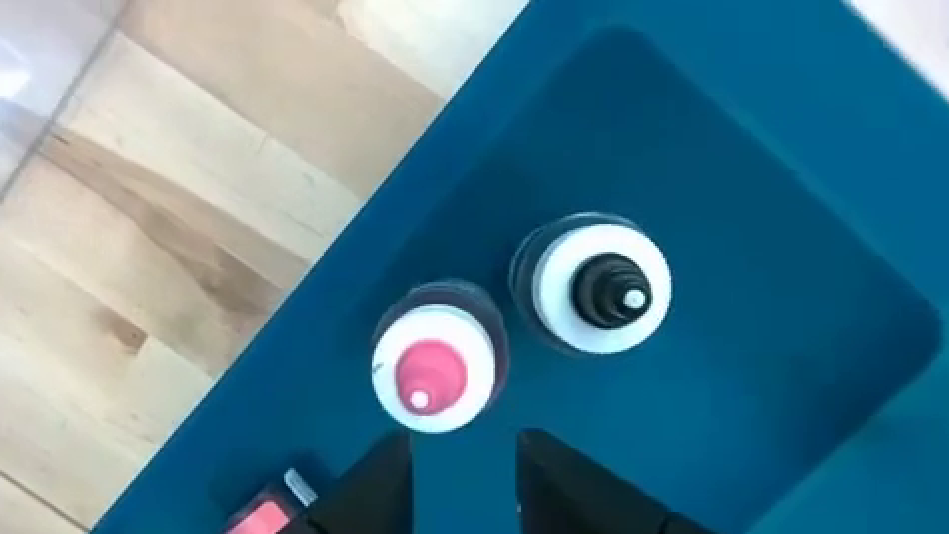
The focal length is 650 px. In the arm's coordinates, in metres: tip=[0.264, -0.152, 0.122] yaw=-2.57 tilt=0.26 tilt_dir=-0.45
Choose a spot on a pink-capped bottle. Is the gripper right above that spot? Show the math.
Pink-capped bottle: at (438, 375)
Spot straight below the gripper: (486, 423)
Offset right in the image ~ -0.010 m
Offset up in the image ~ 0.010 m
Image right, in the arm's axes = (cos(yaw), sin(yaw)) = (cos(-2.57), sin(-2.57)) = (-0.841, -0.541)
Image up, in the arm's axes = (-sin(yaw), cos(yaw)) = (0.541, -0.841)
Move = offset right * image right + offset up * image up = -0.010 * (-0.841, -0.541) + 0.010 * (0.541, -0.841) = (0.014, -0.003) m
Goal = tip + move = (0.264, -0.152) + (0.014, -0.003) = (0.278, -0.155) m
Length of the move = sqrt(0.014**2 + (-0.003)**2) = 0.014 m
Lined up (within 0.02 m)? 0.014 < 0.02, so yes
